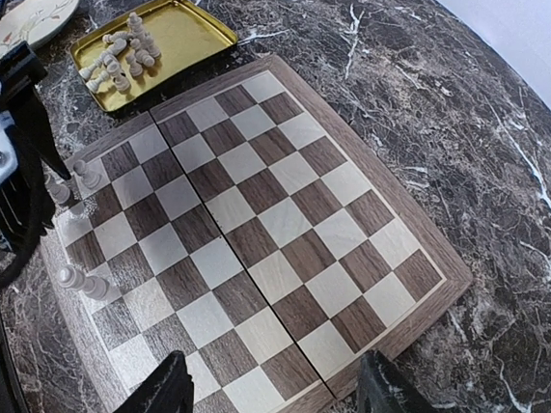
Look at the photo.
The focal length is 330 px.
Compute the depth of the surface at (322, 330) in camera coordinates. Round it. Answer in a sentence.
The depth of the surface at (322, 330) is 21 cm.

How far from the camera would you say the surface at (71, 335) is? Round it. Answer in a sentence.
Along the camera's viewing axis, the surface at (71, 335) is 20 cm out.

Please report the distance between the lens and the surface at (491, 115). Round it. Answer in a sentence.
The surface at (491, 115) is at a depth of 33 cm.

